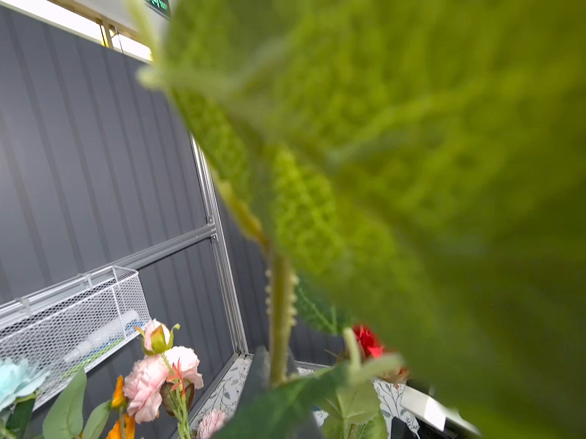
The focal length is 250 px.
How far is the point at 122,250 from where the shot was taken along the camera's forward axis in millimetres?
544

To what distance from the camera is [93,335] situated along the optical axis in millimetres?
397

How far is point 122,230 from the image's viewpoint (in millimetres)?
548

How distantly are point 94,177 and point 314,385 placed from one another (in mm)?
624

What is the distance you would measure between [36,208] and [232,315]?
660mm

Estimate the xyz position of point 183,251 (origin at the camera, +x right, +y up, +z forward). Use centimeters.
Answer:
(-33.8, -9.2, 72.5)

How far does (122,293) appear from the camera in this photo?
1.497 ft

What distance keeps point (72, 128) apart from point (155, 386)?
0.516m

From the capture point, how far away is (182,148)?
29.73 inches

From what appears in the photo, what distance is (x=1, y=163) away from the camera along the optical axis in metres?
0.363

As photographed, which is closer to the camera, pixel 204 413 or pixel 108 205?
pixel 108 205

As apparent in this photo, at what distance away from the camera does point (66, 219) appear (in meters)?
0.444

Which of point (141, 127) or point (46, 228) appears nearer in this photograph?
point (46, 228)

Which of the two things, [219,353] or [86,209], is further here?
[219,353]

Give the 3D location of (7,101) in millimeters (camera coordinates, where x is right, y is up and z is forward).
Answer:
(-488, 189, 375)

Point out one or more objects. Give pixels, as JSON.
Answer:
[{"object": "stem", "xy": [279, 304]}, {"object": "blurred green leaf", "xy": [415, 170]}]

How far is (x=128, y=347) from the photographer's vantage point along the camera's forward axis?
0.548m

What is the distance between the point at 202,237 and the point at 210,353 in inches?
14.49
